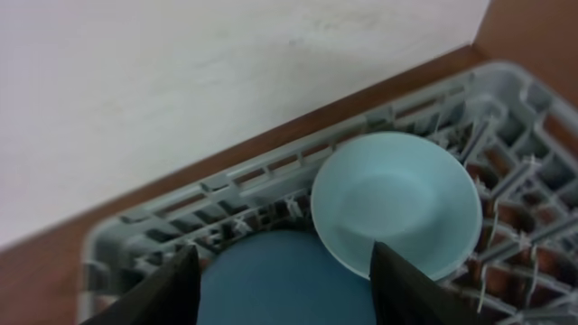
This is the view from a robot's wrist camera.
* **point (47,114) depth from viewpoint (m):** 0.305
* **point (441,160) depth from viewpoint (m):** 0.237
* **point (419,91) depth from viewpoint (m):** 0.305
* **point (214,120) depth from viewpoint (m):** 0.396
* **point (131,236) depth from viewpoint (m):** 0.336
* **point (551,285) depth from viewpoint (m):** 0.271
